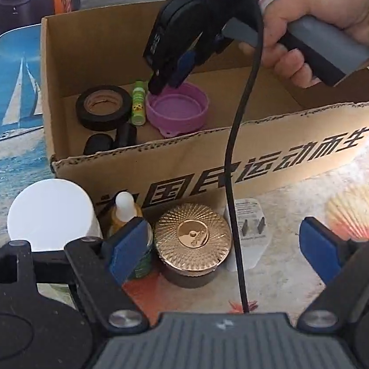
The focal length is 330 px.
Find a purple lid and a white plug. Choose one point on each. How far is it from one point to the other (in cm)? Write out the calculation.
Purple lid: at (178, 109), depth ≈ 37.8 cm
White plug: at (249, 223), depth ≈ 24.5 cm
Gap across the image ≈ 12.4 cm
Depth gap = 37.8 - 24.5 = 13.3 cm
Distance = √(gap across the image² + depth gap²) = √(12.4² + 13.3²) = 18.2 cm
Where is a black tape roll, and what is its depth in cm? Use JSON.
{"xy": [101, 107], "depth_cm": 35.9}
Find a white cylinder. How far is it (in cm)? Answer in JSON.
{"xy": [51, 215], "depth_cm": 15.7}
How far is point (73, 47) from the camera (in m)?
0.334
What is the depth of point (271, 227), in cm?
30.0
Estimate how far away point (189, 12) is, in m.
0.215
